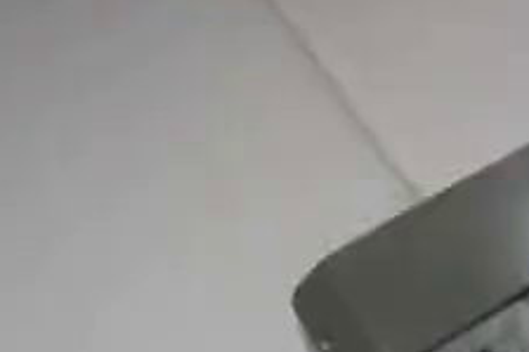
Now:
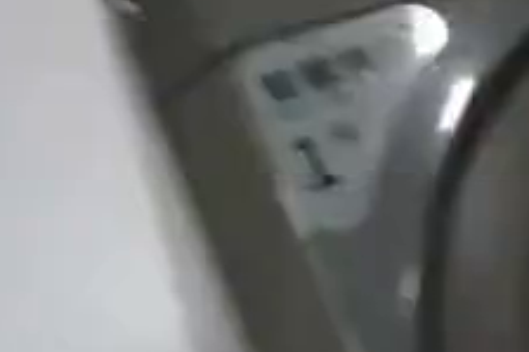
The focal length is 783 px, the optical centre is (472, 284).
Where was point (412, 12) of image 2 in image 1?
[518, 310]
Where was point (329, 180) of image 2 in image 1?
out of view
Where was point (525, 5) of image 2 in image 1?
out of view
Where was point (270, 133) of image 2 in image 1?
out of view
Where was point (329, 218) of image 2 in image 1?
out of view
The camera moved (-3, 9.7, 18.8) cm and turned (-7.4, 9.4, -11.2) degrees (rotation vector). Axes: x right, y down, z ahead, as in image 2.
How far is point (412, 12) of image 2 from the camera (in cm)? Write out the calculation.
Match in image 1: (518, 310)
Lens distortion: small
With the camera's turn undone = (518, 310) rotated by (7.4, -9.4, 11.2) degrees = (394, 205)
Shift in y = 205 - 12 = 193 px
Pixels from centre = 205 - 284 = -79 px
Depth = (focal length × move down - pixels from centre × move ahead) / shift = (783 × 9.7 - (-79) × 18.8) / 193 = (7595.1 - (-1485.2)) / 193 = 9080.3 / 193 = 47.0 cm
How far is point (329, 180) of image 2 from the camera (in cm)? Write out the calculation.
Match in image 1: out of view, so can't triangulate
Depth ≈ 42.7 cm
